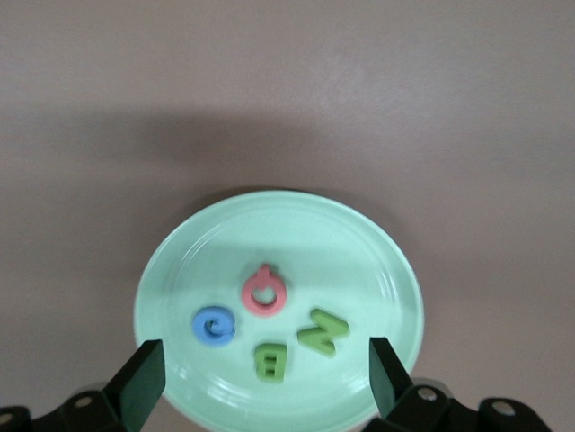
You're trying to reach the mint green plate @ (340, 265). Move left or right? Answer: Relative to my fingers, the mint green plate @ (340, 265) is on my right.
I want to point straight at the mint green plate @ (340, 265). In my camera view, up or down? Answer: Judging by the wrist camera, the tool tip reaches alignment with the mint green plate @ (340, 265) by moving up.
How far forward is the mint green plate @ (340, 265), measured from the fingertips along where the gripper points? Roughly is fine. Answer: Along where the gripper points, the separation between its tips and the mint green plate @ (340, 265) is 90 millimeters.
